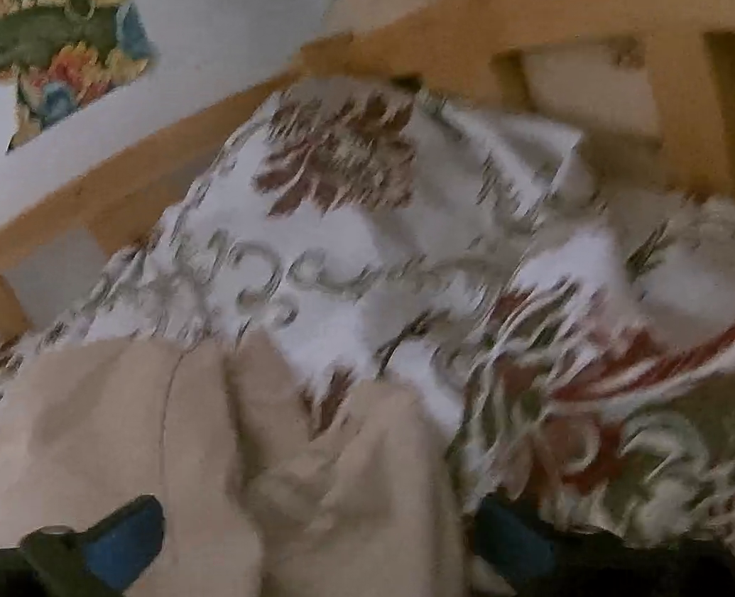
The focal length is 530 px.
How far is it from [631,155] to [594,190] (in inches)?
3.07

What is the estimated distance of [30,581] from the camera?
61 mm

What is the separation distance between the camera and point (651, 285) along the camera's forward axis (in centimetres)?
19.2

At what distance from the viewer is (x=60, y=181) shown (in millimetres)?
617

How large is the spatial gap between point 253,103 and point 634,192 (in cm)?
49.3

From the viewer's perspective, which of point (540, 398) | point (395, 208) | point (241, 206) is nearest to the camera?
point (540, 398)

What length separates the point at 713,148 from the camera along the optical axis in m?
0.22

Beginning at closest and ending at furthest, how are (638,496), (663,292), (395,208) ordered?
(638,496) → (663,292) → (395,208)

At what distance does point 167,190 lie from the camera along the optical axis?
0.61 metres

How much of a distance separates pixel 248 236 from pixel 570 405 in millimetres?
333

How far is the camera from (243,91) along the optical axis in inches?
24.25

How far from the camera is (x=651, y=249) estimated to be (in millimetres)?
211

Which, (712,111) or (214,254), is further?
(214,254)

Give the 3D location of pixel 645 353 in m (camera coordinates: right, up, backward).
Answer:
(0.071, -0.012, -0.121)

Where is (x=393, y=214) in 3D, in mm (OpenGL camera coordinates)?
(19, 61, -381)

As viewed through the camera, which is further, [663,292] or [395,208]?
[395,208]

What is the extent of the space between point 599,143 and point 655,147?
0.05 m

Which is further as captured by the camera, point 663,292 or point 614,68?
point 614,68

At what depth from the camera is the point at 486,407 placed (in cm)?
15.1

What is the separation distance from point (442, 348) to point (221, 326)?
20.2cm

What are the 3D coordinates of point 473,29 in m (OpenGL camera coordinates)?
(0.081, 0.203, -0.356)

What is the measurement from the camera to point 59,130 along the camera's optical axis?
60.0cm

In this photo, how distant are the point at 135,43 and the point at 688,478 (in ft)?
2.43
